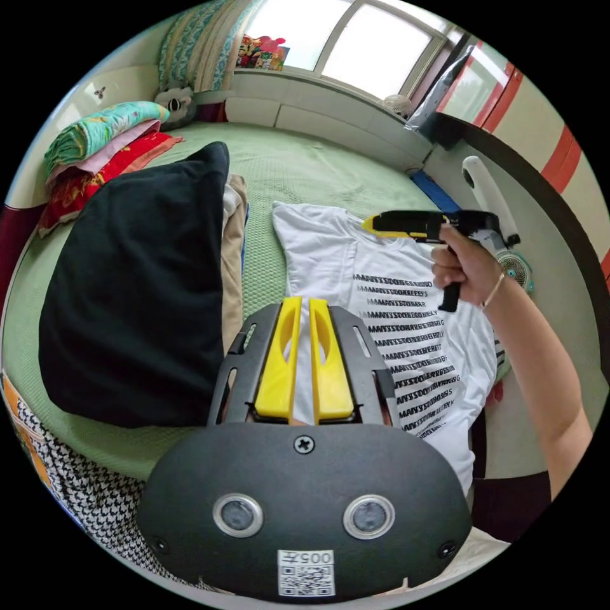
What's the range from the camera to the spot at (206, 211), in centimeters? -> 18.1 cm
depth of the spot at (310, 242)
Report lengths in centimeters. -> 36.9 cm
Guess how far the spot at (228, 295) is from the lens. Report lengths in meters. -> 0.217 m
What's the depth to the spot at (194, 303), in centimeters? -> 16.7 cm
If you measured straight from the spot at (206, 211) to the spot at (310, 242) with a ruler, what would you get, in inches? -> 9.1 in
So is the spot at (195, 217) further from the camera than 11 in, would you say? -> Nope
